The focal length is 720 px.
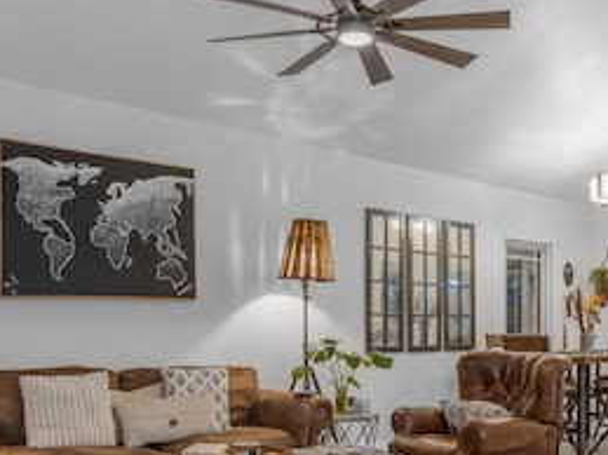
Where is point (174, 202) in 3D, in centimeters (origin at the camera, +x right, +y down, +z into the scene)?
(-86, -14, 519)

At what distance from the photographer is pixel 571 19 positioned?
504 cm

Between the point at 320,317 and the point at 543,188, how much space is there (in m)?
3.18

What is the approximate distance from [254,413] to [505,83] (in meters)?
3.13

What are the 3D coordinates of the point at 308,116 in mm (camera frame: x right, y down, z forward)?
(63, -798, 5565)

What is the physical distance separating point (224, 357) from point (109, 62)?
209 centimetres

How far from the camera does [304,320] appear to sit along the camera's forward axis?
5695mm

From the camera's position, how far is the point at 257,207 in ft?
18.4

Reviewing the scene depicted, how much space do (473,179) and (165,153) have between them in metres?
3.17

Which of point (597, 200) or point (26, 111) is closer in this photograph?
point (26, 111)

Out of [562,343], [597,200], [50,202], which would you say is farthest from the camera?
[562,343]

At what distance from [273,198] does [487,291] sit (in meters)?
2.65

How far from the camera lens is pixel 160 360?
5.06 metres

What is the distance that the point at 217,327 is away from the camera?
530 centimetres

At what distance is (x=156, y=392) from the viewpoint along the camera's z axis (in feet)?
15.1

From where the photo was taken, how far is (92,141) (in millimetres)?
4993

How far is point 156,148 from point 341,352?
2010 mm

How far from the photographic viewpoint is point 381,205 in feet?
20.9

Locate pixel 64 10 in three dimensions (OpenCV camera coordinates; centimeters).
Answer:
(-124, -112, 426)

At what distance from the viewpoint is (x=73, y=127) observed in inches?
195

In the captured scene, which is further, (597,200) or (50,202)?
(597,200)

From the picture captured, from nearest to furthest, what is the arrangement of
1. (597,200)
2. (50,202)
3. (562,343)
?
1. (50,202)
2. (597,200)
3. (562,343)
